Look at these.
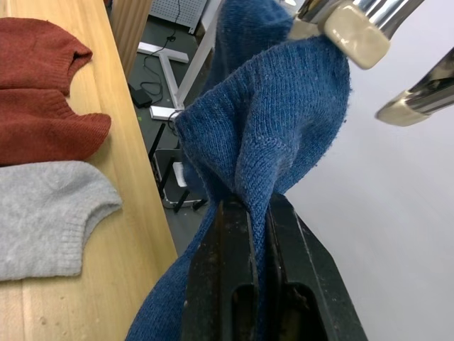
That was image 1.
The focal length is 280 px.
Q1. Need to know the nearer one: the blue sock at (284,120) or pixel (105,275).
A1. The blue sock at (284,120).

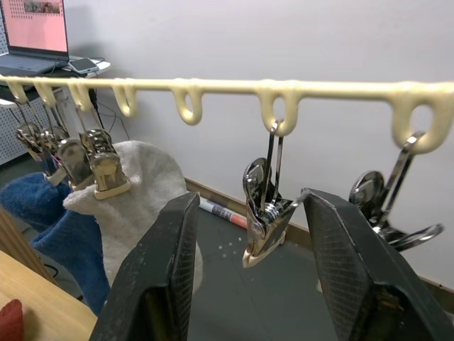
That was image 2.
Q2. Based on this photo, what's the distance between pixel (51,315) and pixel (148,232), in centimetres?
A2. 31.4 cm.

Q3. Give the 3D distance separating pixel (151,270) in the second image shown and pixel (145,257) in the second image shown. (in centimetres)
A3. 0.5 cm.

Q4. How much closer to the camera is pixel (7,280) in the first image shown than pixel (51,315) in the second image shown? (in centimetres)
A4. 12.8 cm.

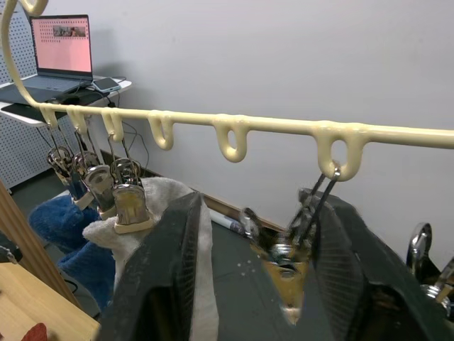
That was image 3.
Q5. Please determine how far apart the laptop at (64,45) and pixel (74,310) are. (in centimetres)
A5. 111.0 cm.

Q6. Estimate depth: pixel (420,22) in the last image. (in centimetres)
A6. 60.8 cm.

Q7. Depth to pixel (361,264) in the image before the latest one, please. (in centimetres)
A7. 6.3 cm.

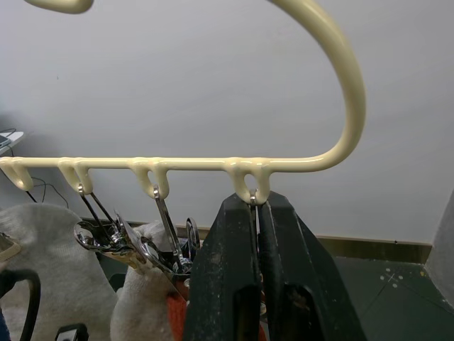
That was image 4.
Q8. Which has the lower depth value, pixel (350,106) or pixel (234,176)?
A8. Pixel (350,106).

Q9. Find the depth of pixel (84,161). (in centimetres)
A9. 11.1 cm.

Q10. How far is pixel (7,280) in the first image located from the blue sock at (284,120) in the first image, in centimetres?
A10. 19.5 cm.

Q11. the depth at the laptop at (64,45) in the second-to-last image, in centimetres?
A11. 108.9 cm.

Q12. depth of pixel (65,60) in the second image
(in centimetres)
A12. 103.4 cm.

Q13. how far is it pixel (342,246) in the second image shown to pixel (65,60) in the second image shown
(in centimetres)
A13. 123.1 cm.

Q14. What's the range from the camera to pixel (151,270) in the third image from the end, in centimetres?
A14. 6.2 cm.

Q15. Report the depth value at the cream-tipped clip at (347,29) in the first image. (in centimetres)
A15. 9.4 cm.

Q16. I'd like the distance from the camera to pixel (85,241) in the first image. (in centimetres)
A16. 20.2 cm.

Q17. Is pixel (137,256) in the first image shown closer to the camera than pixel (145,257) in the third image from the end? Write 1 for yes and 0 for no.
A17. 0

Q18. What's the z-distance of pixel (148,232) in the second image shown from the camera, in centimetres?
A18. 7.7 cm.

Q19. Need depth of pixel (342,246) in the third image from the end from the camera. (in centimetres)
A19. 7.2 cm.

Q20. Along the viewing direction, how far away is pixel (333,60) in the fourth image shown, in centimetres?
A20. 6.8 cm.

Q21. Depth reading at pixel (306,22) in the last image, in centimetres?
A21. 6.5 cm.

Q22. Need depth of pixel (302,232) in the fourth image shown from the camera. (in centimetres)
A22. 7.2 cm.

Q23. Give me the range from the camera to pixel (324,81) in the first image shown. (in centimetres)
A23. 9.5 cm.

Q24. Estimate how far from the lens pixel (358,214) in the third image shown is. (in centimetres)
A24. 7.9 cm.

